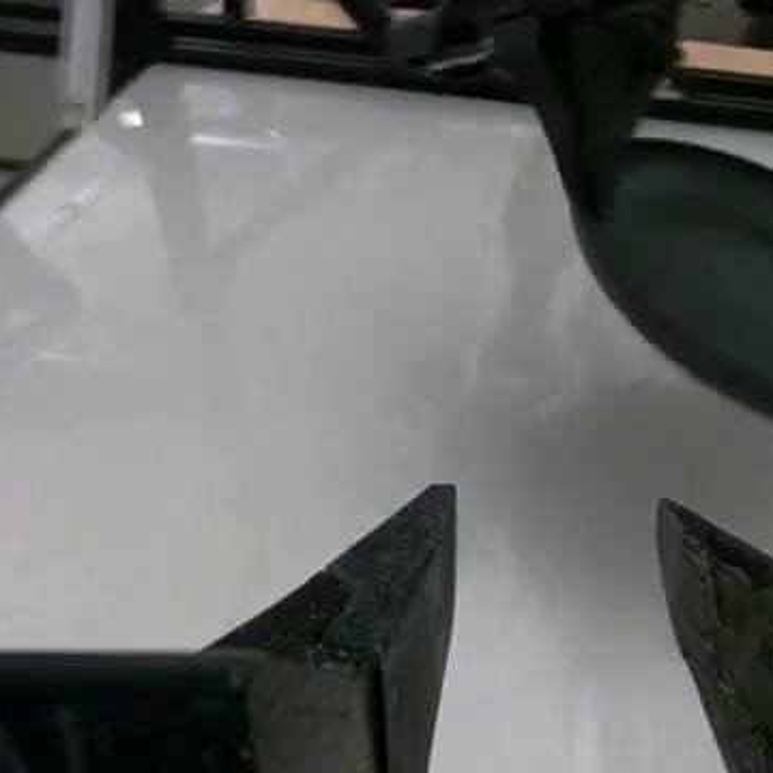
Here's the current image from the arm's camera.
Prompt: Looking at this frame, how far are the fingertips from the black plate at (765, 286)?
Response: Approximately 9.2 inches

